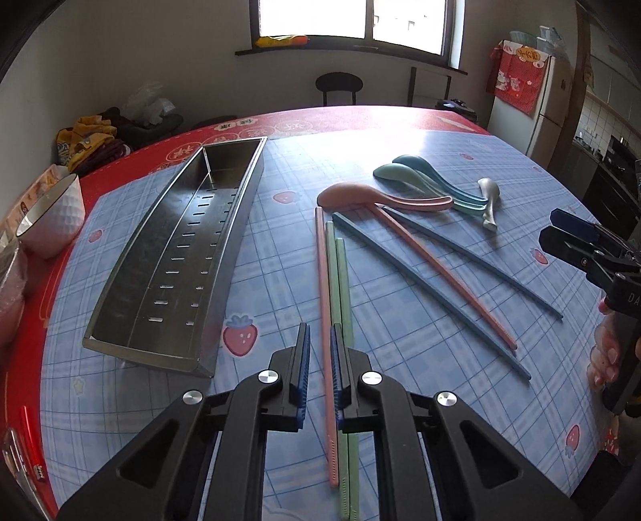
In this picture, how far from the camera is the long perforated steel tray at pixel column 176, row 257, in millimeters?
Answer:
roughly 201 millimeters
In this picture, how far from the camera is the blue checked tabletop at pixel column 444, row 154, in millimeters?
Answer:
roughly 361 millimeters
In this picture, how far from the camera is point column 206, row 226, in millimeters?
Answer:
roughly 227 millimeters
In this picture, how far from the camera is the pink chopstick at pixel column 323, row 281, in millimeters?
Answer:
roughly 183 millimeters
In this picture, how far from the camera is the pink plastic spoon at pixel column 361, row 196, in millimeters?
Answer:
roughly 242 millimeters
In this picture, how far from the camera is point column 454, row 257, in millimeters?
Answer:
roughly 201 millimeters
